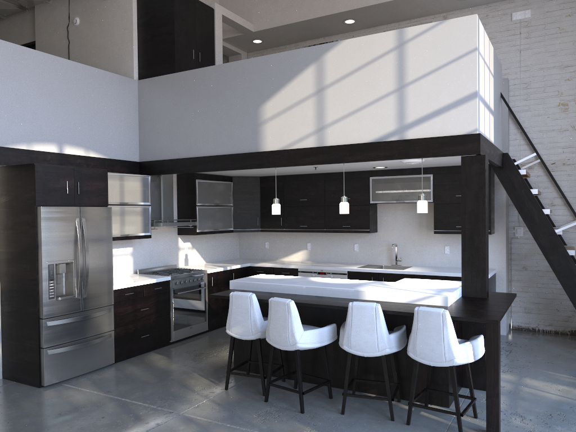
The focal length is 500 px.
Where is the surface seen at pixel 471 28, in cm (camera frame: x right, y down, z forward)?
(170, -181, 463)

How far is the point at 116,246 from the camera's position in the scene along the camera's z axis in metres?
6.45

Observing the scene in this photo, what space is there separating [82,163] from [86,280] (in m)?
1.57

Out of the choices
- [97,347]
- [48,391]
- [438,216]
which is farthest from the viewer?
[438,216]

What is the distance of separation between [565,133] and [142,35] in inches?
230

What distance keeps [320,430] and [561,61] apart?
5.78 m

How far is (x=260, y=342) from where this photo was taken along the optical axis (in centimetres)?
462

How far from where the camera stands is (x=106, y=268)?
5459mm

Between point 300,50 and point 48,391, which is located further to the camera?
point 300,50

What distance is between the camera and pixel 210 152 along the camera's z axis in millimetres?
6173

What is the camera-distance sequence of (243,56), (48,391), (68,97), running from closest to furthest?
(48,391)
(68,97)
(243,56)

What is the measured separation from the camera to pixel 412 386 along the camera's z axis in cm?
391

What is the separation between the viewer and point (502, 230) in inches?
263

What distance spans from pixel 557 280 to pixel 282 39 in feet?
18.5

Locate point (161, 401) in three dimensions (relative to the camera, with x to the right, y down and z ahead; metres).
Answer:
(-1.13, 1.60, 4.47)

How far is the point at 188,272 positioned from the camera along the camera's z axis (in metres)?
6.77

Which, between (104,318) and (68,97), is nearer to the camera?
(104,318)

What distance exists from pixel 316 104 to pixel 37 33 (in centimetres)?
508

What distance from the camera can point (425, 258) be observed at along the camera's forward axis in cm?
721

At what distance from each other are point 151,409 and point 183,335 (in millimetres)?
2279

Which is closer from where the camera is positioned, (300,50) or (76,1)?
(300,50)

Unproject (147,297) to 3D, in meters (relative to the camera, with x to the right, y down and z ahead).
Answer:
(-1.70, 0.89, 6.02)

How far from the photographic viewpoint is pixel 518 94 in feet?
22.7
